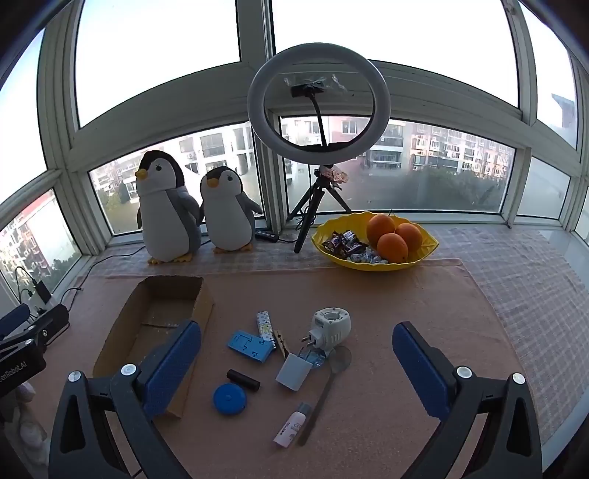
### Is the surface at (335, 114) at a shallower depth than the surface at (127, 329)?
No

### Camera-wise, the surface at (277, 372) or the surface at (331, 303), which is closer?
The surface at (277, 372)

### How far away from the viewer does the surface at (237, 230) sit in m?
0.542 meters

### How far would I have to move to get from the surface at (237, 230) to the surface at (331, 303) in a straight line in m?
0.286 meters

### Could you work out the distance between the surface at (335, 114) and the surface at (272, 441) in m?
0.627 meters

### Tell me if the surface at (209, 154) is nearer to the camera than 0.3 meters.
No

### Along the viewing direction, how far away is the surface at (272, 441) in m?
0.230 meters

